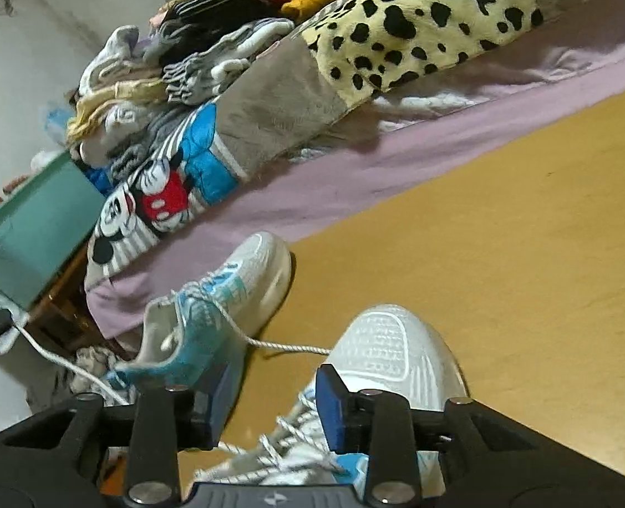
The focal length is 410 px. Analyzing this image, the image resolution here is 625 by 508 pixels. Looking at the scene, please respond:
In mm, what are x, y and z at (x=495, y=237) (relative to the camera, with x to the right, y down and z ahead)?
(162, -16, 339)

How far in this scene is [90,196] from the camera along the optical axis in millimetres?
1350

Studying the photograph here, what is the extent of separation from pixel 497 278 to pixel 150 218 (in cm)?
55.7

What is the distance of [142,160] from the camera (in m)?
0.675

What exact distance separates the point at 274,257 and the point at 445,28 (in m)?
0.353

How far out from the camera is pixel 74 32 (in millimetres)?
2130

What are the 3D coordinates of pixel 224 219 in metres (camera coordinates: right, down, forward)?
(-0.137, -0.055, 0.639)

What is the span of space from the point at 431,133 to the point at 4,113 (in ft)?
6.764

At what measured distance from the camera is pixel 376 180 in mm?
537

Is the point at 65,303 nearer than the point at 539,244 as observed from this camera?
No

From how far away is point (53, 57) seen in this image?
192.7cm

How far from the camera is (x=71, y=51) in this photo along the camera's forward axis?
2069 millimetres

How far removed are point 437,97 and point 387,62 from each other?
7.7 centimetres

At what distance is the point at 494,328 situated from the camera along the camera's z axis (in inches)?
10.95

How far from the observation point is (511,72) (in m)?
0.444

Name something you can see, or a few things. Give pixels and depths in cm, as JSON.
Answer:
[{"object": "table", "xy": [527, 262], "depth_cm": 29.8}, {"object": "bed", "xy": [389, 140], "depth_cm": 51.9}]

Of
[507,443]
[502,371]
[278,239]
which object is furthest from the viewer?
[278,239]

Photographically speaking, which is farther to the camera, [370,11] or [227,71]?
[227,71]
